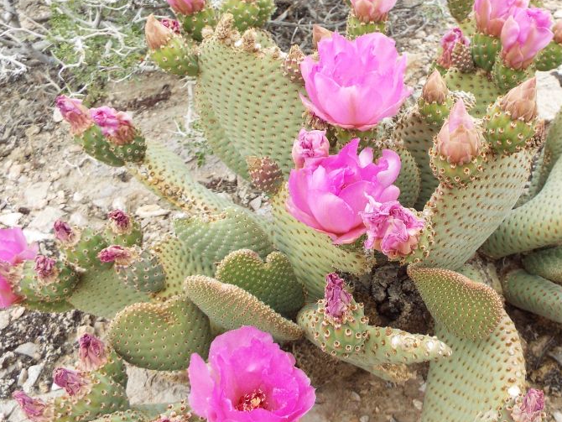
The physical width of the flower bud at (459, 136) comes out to 2.1 cm.
